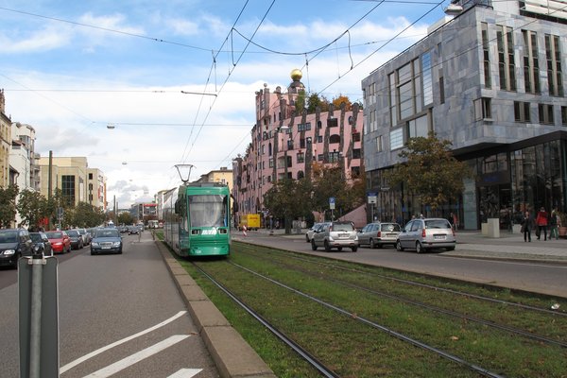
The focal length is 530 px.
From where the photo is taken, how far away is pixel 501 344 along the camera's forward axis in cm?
652

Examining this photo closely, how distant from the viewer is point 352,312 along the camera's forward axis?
9125mm

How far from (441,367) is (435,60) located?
44.1 metres

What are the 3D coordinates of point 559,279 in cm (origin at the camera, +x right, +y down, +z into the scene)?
(686, 224, 1326)

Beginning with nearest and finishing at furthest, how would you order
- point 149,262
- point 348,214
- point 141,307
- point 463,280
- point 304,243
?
point 141,307 < point 463,280 < point 149,262 < point 304,243 < point 348,214

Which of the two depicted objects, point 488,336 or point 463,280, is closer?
point 488,336

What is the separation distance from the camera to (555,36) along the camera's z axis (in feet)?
146

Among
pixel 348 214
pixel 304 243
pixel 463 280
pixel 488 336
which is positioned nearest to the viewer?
pixel 488 336

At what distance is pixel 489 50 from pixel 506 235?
1497cm

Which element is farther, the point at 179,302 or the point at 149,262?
the point at 149,262

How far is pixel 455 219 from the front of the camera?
41312 mm

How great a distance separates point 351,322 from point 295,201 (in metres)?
50.2

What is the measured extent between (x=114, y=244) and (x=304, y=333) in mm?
24398

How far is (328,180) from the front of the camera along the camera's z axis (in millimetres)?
62688

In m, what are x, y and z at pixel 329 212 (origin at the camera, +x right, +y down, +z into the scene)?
(5.73, 2.90, 66.88)

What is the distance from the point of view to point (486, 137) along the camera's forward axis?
40.5 meters

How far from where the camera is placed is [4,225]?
4394 centimetres

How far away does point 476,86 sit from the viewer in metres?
41.0

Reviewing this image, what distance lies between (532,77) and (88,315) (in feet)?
139

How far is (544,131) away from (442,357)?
1679 inches

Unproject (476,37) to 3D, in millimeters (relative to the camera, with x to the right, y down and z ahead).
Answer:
(14746, -11573, 40781)

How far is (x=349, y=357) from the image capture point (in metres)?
6.12

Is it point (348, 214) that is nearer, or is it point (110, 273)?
point (110, 273)
